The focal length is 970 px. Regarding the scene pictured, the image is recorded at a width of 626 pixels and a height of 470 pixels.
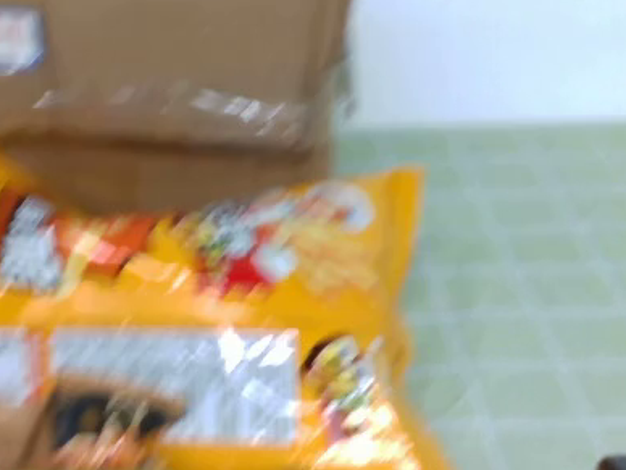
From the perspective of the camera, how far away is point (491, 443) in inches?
17.49

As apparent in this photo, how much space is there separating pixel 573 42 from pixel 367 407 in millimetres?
378

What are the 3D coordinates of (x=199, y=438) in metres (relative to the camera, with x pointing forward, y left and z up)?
(0.380, 0.045, -0.081)

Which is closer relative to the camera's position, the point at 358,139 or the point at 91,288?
the point at 91,288

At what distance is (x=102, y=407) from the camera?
0.380 metres

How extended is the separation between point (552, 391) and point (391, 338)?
10.1 centimetres

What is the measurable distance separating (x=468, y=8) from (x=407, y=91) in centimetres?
6.8

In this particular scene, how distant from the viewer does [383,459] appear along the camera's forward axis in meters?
0.388

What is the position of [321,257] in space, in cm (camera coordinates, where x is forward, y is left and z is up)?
(41.8, -0.4, -1.0)

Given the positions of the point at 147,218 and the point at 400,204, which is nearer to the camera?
the point at 147,218

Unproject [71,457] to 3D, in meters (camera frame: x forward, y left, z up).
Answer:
(0.357, 0.090, -0.083)

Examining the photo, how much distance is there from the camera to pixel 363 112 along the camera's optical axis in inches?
27.17

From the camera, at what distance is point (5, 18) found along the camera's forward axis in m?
0.424

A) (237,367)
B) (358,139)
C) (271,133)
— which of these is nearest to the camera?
(237,367)

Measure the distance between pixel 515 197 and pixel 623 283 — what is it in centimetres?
10.0

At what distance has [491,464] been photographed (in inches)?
17.07

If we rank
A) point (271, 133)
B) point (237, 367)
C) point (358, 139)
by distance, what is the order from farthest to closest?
point (358, 139), point (271, 133), point (237, 367)

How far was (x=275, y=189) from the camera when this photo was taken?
492 millimetres

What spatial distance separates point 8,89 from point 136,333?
0.449ft

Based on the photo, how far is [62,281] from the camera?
39.0 centimetres

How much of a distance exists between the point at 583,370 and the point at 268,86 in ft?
0.689

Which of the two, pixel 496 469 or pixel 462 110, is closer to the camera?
pixel 496 469

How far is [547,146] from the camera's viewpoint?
683 mm
